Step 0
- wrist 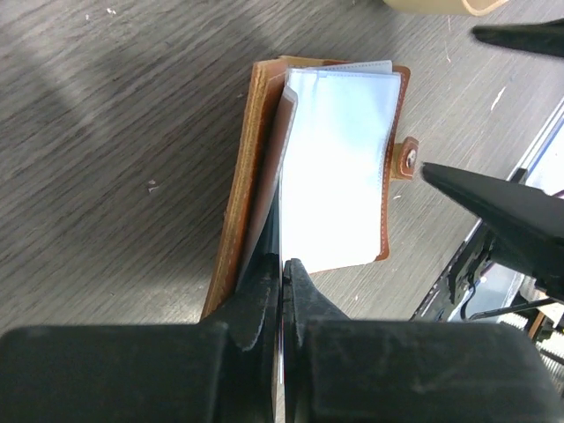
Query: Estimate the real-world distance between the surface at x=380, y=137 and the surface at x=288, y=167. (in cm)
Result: 5.0 cm.
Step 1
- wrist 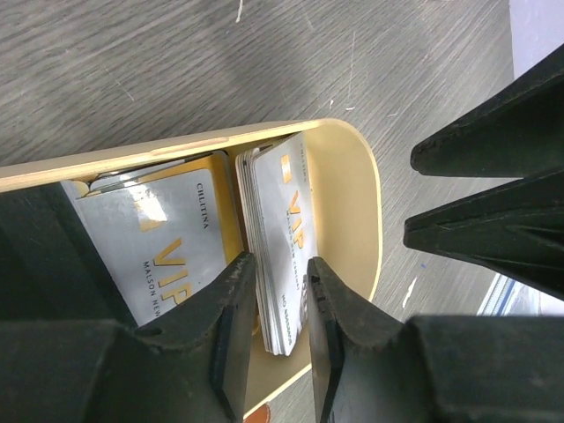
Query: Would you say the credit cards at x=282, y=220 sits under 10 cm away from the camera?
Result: No.
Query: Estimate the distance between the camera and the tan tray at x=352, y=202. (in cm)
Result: 18.8 cm.
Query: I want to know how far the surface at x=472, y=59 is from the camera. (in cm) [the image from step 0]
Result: 27.1 cm.
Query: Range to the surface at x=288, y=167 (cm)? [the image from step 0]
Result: 15.8 cm.
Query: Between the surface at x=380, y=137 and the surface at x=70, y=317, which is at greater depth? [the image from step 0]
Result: The surface at x=380, y=137.
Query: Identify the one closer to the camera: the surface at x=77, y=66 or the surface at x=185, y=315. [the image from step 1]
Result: The surface at x=185, y=315.
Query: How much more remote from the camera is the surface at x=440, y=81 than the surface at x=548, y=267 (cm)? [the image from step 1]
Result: 17.3 cm.
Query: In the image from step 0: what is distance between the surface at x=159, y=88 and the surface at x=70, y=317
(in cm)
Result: 7.8 cm.
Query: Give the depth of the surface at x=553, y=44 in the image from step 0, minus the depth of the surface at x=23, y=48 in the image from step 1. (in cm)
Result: 2.1 cm.
